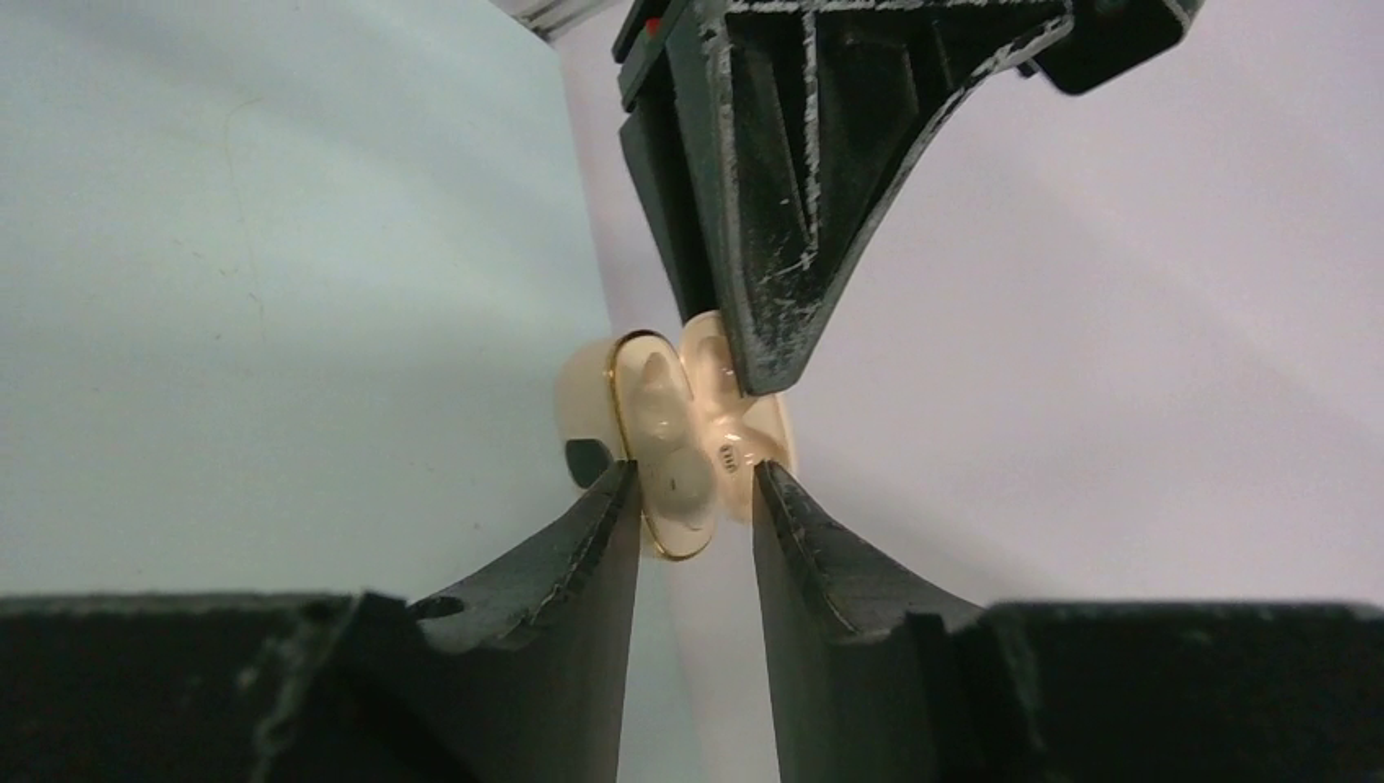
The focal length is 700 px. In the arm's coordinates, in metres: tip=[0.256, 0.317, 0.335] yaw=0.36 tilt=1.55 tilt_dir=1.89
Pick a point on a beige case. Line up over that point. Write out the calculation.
Beige case: at (655, 408)
Spot straight below the gripper: (692, 475)
Gap right in the image ≈ -0.012 m
Gap up in the image ≈ 0.011 m
Image right, in the arm's axes = (cos(yaw), sin(yaw)) = (cos(0.36), sin(0.36)) = (0.936, 0.352)
Image up, in the arm's axes = (-sin(yaw), cos(yaw)) = (-0.352, 0.936)
Move = gap right × image right + gap up × image up = -0.012 × (0.936, 0.352) + 0.011 × (-0.352, 0.936) = (-0.015, 0.006) m
Target = tip + move = (0.256, 0.317) + (-0.015, 0.006) = (0.241, 0.323) m
Distance to move = √((-0.015)² + 0.006²) = 0.016 m
Already lined up (within 0.02 m)? 0.016 < 0.02, so yes
